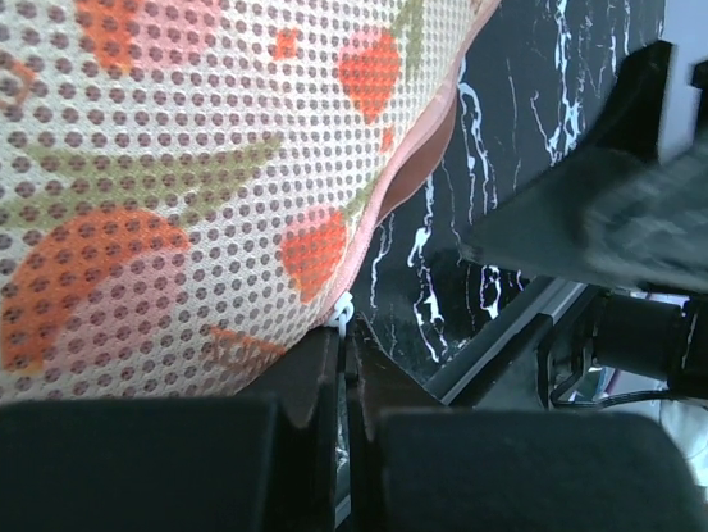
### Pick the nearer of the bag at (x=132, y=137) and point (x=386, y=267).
the bag at (x=132, y=137)

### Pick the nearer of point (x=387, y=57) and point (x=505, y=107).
point (x=387, y=57)

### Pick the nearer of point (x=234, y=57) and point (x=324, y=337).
point (x=234, y=57)

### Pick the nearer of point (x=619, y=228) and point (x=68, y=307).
point (x=68, y=307)

